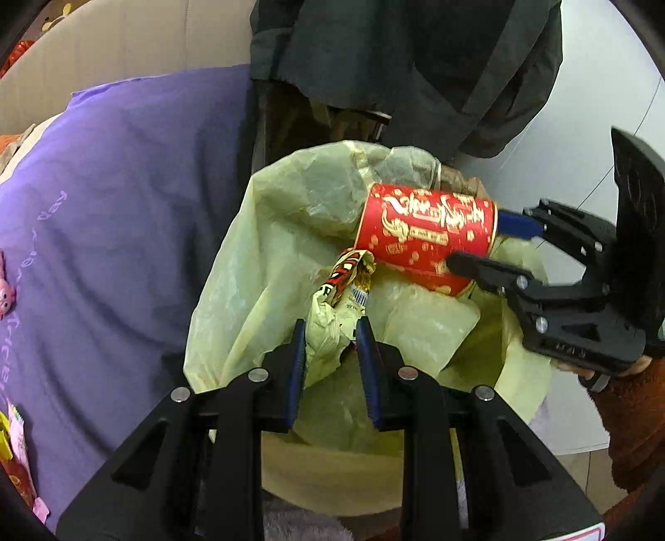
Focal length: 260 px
Is the distance from the camera to the spot at pixel (409,243) greater than the distance to the spot at pixel (210,150)?
Answer: No.
What's the camera depth reading for the spot at pixel (269,421) (cm)?
Answer: About 6.3 cm.
What depth does the camera see the spot at pixel (458,208) at (cm)?
Answer: About 13.7 cm.
The spot at pixel (177,403) vs the spot at pixel (193,300), which is nearer the lens?
Answer: The spot at pixel (177,403).
